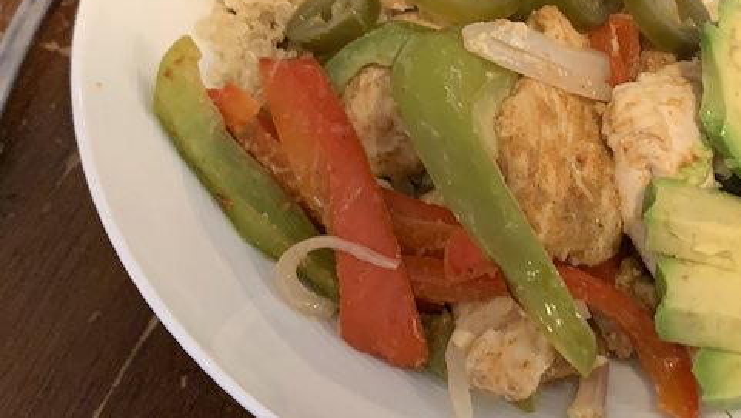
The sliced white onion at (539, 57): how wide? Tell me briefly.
10 millimetres
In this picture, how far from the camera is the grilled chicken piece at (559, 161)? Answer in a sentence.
I'd estimate 378 millimetres.
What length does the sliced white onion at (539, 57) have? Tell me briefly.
Estimated 37 millimetres.
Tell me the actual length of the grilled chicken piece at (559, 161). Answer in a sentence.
My estimate is 58 millimetres.
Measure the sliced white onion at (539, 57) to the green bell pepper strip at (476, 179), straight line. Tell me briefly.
Looks like 41 millimetres.
